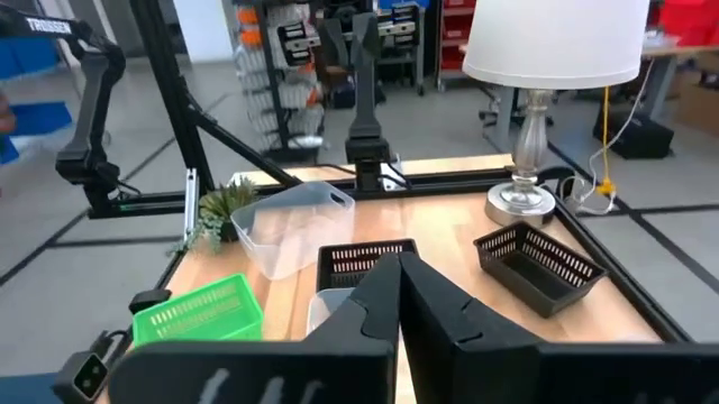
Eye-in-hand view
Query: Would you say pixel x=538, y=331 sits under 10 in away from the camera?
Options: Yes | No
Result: No
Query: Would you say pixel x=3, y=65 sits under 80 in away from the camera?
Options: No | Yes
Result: No
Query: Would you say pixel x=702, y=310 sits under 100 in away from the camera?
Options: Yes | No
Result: Yes
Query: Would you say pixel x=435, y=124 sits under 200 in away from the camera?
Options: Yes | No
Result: Yes
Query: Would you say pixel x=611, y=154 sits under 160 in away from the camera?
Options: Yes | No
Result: Yes
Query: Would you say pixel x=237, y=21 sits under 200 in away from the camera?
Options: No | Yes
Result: Yes
